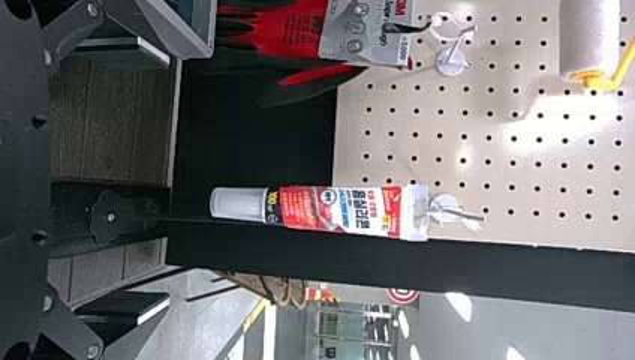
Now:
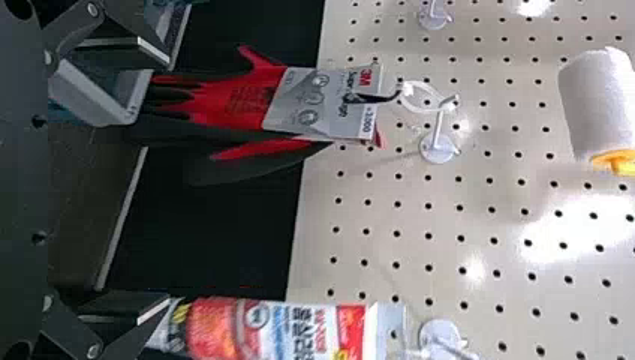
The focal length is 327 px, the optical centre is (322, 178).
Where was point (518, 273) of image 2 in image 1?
[504, 161]
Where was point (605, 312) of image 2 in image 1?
[559, 185]
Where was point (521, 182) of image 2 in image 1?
[516, 90]
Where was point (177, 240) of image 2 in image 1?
[227, 145]
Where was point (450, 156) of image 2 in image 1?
[460, 69]
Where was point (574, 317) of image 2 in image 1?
[537, 189]
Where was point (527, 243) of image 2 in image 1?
[513, 139]
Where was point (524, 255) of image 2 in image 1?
[510, 148]
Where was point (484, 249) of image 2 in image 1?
[481, 144]
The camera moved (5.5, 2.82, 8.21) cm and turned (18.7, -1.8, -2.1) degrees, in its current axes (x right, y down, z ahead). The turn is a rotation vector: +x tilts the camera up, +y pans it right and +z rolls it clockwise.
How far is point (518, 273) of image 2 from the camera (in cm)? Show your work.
Same point in image 1: (504, 161)
Lens distortion: small
With the camera's turn undone = (504, 161) rotated by (-18.7, 1.8, 2.1) degrees = (524, 278)
Shift in x = 524 - 518 = 6 px, too small to triangulate
Depth by eye ≈ 28.3 cm
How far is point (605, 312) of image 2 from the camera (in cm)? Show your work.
Same point in image 1: (559, 185)
Lens distortion: small
With the camera's turn undone = (559, 185) rotated by (-18.7, 1.8, 2.1) degrees = (590, 308)
Shift in x = 590 - 605 = -15 px
Pixels from centre = 590 - 322 = 268 px
Depth = (focal length · move right - pixels from centre · move ahead) / shift = (327 · 5.5 - 268 · 8.21) / (-15) = (1798.5 - 2200.28) / (-15) = -401.78 / (-15) = 26.8 cm
